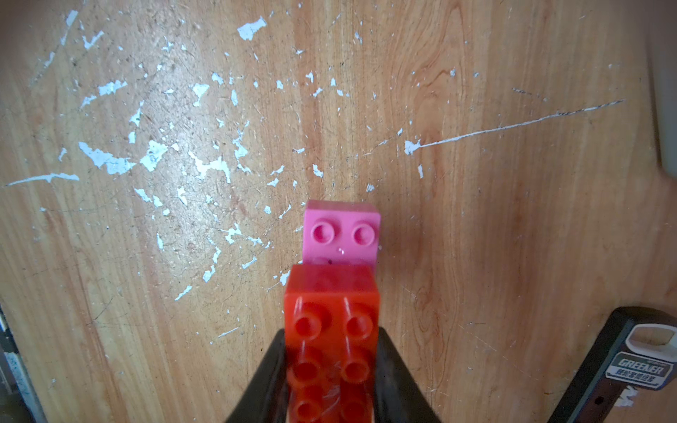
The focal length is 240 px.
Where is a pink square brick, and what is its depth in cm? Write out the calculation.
Location: (342, 226)
Edges: (303, 231), (378, 236)
Size in pixels = sqrt((378 - 303)**2 + (236 - 231)**2) = 75 px
Physical size ~ 2.8 cm
Distance from the camera = focal length * physical size / size in pixels = 240 * 2.8 / 75 = 9.0 cm
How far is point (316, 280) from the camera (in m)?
0.079
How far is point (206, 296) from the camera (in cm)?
20.8
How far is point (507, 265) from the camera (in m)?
0.225
